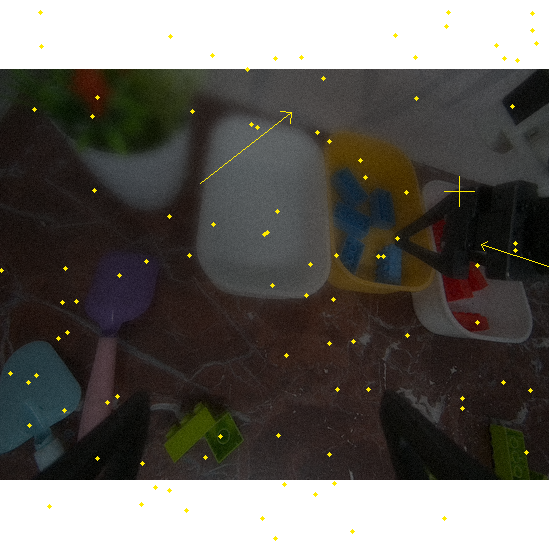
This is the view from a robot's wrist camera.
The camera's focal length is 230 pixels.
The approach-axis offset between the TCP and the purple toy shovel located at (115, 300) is 15.6 cm.
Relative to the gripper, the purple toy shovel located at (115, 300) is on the left.
